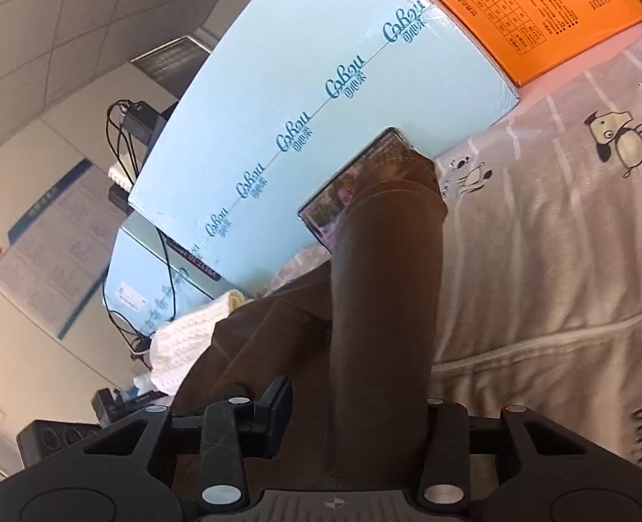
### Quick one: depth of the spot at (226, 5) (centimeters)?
352.4 cm

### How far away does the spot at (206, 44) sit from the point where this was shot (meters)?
3.791 m

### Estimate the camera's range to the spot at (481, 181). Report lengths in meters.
0.289 m

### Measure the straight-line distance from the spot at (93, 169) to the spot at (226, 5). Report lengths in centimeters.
255.7 cm

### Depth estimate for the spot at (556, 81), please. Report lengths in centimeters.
29.9 cm

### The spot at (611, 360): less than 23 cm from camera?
Yes

